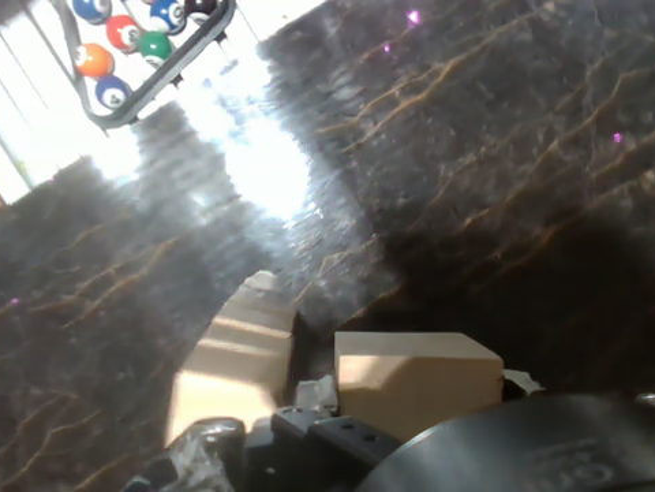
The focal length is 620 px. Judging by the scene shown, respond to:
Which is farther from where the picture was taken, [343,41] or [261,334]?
[343,41]

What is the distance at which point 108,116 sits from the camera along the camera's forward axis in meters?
0.46

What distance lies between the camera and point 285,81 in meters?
0.46

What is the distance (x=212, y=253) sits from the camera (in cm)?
47.3

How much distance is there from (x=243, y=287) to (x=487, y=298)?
0.19 meters

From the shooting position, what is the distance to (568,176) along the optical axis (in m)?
0.47

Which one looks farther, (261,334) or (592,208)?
(592,208)

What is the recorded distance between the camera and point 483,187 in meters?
0.47

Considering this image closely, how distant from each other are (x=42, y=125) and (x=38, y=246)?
93 millimetres

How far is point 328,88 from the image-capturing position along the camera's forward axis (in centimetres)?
46.5

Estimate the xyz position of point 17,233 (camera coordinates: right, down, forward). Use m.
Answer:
(-0.239, -0.010, 0.467)

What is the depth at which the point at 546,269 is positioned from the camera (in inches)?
18.92

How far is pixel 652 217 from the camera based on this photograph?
478 millimetres

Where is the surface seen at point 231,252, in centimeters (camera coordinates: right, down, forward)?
(-7.4, 0.5, 47.3)

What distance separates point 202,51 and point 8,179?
0.587 feet

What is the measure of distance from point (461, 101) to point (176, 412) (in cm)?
31.2

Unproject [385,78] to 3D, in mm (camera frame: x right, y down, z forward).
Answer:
(43, -125, 465)

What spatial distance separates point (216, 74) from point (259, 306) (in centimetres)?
17.7

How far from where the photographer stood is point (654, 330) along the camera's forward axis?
19.12 inches

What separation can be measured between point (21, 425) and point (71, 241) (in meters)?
0.15
